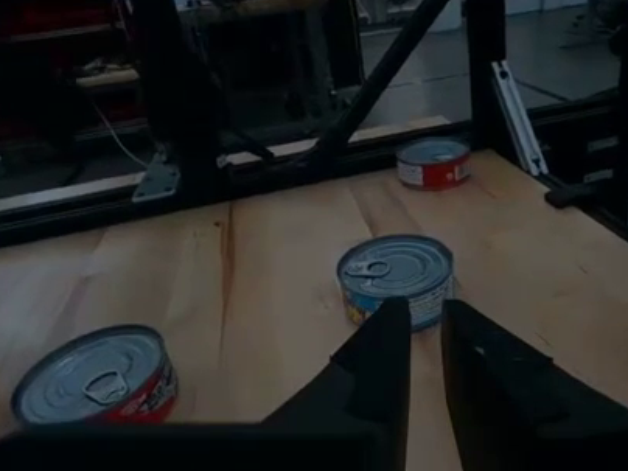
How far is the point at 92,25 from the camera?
11.264 ft

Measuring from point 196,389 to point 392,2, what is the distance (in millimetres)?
4752

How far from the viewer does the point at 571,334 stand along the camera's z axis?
12.06 inches

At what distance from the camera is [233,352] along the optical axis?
0.366m

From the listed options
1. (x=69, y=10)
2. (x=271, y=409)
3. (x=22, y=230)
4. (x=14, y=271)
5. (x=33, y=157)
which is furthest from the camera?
(x=33, y=157)

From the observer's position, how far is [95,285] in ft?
1.625

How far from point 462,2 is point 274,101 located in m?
2.903

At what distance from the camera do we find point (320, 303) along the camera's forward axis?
397 millimetres

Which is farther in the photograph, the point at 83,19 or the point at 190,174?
the point at 83,19

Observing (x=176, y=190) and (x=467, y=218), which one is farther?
(x=176, y=190)

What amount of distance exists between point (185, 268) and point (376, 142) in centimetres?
30.4

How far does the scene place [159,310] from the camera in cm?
43.5

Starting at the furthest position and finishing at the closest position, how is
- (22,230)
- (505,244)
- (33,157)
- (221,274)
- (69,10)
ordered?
(33,157) > (69,10) > (22,230) > (221,274) > (505,244)

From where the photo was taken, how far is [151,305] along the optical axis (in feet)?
1.459

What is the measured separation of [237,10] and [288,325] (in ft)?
7.927

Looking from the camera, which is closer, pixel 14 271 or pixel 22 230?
pixel 14 271

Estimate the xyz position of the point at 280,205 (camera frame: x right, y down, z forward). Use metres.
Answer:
(-0.036, -0.033, 0.583)

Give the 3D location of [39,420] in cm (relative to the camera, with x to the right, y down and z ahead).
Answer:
(-14.8, 10.1, 29.7)

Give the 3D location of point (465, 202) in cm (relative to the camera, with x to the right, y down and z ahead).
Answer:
(15.7, -3.4, 50.5)

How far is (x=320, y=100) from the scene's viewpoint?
3.167 metres

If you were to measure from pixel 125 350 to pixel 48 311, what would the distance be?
167 mm

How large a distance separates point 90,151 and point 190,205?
3.298 meters

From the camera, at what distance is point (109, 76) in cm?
275.6
